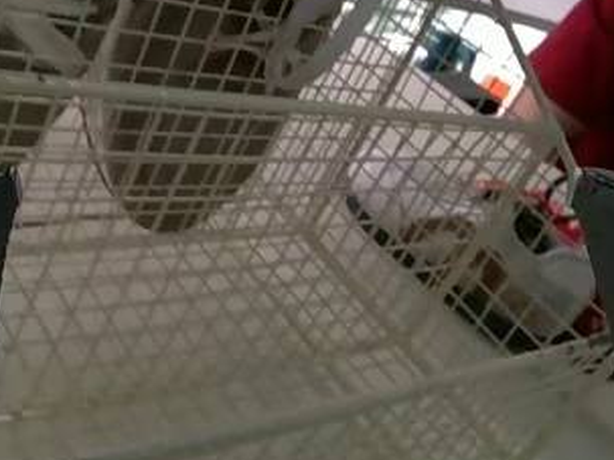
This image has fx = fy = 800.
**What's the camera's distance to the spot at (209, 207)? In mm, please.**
354 millimeters.

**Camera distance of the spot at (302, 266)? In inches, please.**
17.4 inches.

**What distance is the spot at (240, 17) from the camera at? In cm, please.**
28.0 centimeters.

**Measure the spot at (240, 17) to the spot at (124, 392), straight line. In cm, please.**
15.2 centimeters.

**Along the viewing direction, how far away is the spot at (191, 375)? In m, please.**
0.344 meters.

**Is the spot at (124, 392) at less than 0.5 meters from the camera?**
Yes.

